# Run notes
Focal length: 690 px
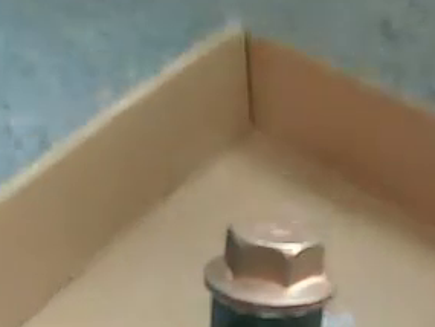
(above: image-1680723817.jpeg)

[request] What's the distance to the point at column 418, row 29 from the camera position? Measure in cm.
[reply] 34.3 cm
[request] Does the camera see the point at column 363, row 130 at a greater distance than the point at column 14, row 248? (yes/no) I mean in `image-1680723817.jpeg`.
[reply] yes
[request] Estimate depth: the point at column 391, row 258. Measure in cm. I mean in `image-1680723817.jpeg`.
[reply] 23.8 cm
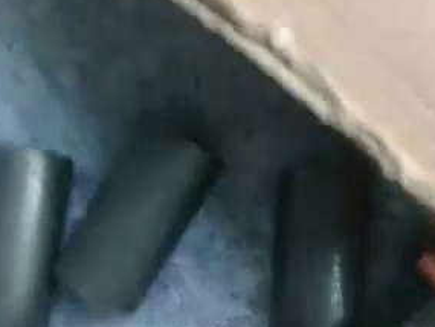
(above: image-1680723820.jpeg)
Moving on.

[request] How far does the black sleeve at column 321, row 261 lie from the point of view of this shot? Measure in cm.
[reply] 12.4 cm
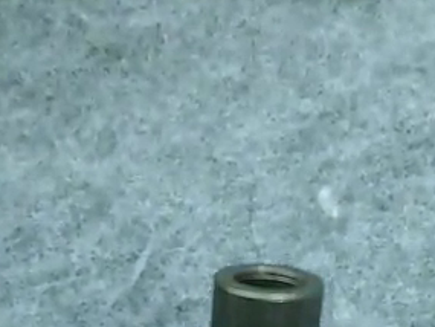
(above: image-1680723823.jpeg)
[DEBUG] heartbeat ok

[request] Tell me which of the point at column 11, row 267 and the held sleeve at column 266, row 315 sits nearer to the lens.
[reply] the held sleeve at column 266, row 315
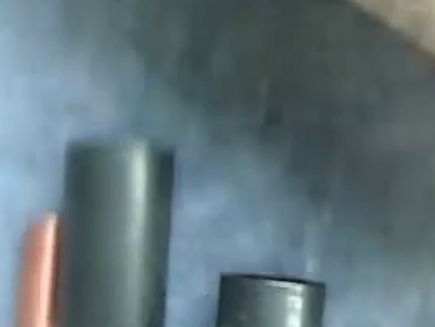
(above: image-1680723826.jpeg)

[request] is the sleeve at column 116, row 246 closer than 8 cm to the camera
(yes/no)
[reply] no
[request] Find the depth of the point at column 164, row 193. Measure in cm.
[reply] 11.5 cm
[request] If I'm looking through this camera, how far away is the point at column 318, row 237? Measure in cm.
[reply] 12.4 cm
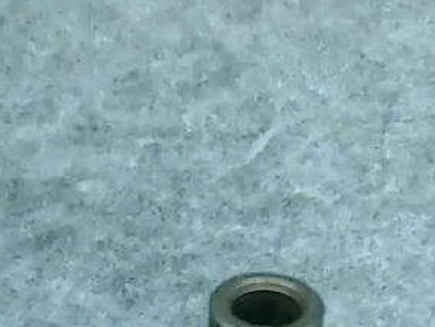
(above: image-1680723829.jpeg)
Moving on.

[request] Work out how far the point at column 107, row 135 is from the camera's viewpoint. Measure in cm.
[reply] 18.4 cm
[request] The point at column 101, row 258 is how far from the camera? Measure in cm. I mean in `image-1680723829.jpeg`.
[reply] 17.7 cm
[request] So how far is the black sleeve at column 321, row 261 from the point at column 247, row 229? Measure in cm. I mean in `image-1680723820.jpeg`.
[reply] 2.0 cm
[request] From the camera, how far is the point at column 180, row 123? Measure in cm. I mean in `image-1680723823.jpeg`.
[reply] 20.0 cm
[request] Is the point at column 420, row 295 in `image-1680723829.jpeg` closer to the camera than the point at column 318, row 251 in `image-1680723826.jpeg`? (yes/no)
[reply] no
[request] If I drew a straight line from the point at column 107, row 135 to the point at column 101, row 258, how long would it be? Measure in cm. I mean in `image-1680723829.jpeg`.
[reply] 3.2 cm
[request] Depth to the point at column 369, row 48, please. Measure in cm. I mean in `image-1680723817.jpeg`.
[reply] 33.4 cm
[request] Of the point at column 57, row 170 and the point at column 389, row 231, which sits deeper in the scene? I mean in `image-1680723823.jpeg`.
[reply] the point at column 57, row 170
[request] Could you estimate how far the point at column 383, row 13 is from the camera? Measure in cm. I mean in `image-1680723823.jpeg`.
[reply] 19.4 cm
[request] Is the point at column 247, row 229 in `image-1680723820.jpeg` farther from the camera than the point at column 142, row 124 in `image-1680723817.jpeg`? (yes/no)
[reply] no
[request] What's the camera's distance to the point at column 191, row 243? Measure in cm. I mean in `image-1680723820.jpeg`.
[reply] 14.0 cm
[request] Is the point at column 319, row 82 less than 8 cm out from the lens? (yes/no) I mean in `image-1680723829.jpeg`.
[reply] no
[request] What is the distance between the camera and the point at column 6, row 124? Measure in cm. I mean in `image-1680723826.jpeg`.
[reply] 13.1 cm
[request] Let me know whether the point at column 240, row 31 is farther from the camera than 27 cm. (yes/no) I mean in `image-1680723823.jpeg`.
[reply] no
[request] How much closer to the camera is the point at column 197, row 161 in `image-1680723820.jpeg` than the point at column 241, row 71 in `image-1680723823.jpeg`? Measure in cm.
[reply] 7.1 cm
